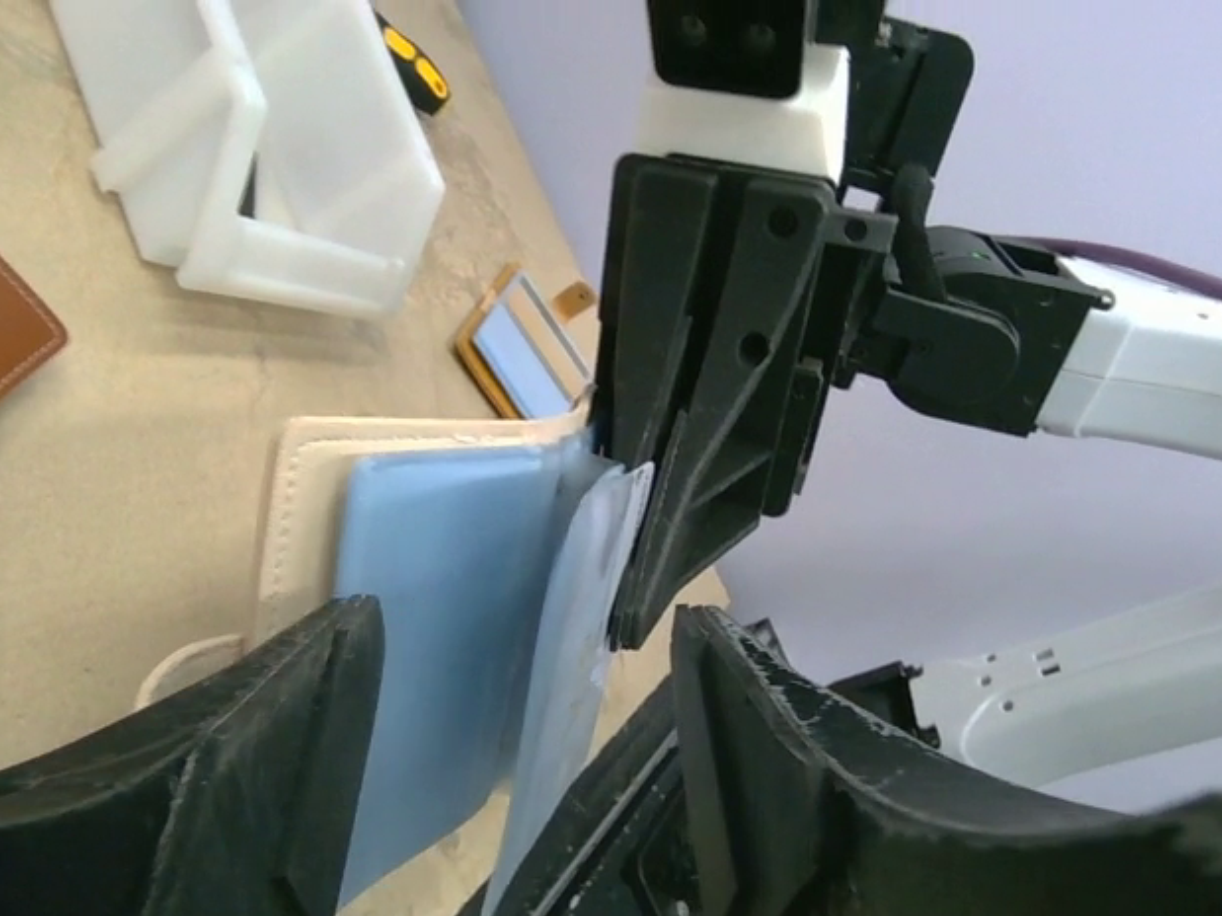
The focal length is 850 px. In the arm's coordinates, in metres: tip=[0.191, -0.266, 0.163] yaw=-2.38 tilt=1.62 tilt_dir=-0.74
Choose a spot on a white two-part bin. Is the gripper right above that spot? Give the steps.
White two-part bin: pixel (233, 87)
Spot straight below the gripper: (43, 845)
Error right in the picture ≈ -0.079 m (as if seen from straight overhead; perspective puts the point's pixel right of the landing spot)
Error up in the picture ≈ 0.200 m
Picture right, in the arm's axes = (cos(yaw), sin(yaw)) = (cos(-2.38), sin(-2.38)) = (-0.724, -0.690)
Picture up, in the arm's axes = (-sin(yaw), cos(yaw)) = (0.690, -0.724)
Move = error right * picture right + error up * picture up = -0.079 * (-0.724, -0.690) + 0.200 * (0.690, -0.724) = (0.195, -0.090) m
New position = tip + move = (0.191, -0.266) + (0.195, -0.090) = (0.386, -0.356) m
Length of the move = sqrt(0.195^2 + (-0.090)^2) = 0.215 m
Lined up (within 0.02 m)? 0.215 >= 0.02, so no
